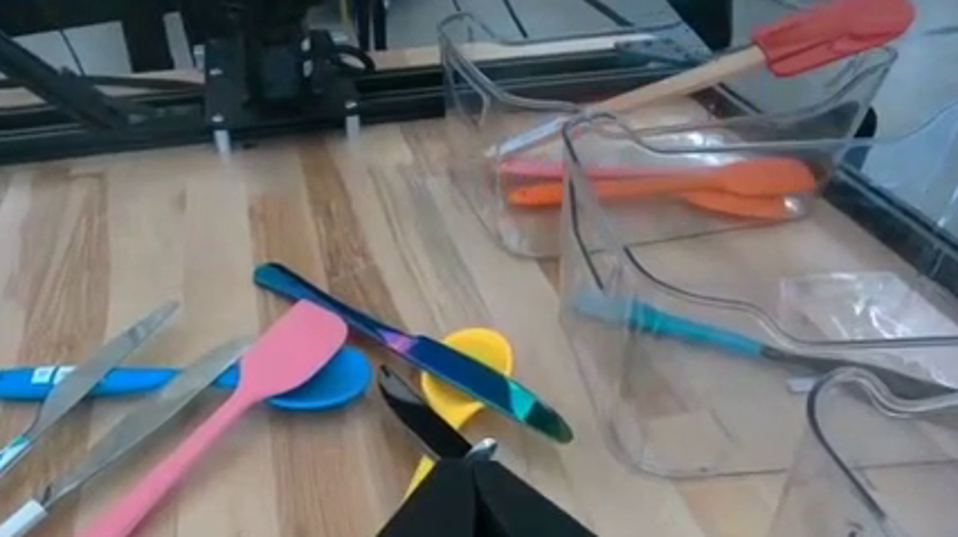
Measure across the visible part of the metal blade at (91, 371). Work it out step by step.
Physical size ≈ 10.4 cm
Opposite edges: (27, 430), (168, 302)
Apparent size = √((168 − 27)² + (430 − 302)²) = 190 px
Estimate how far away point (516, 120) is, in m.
0.560
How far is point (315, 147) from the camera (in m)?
0.594
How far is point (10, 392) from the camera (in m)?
0.369
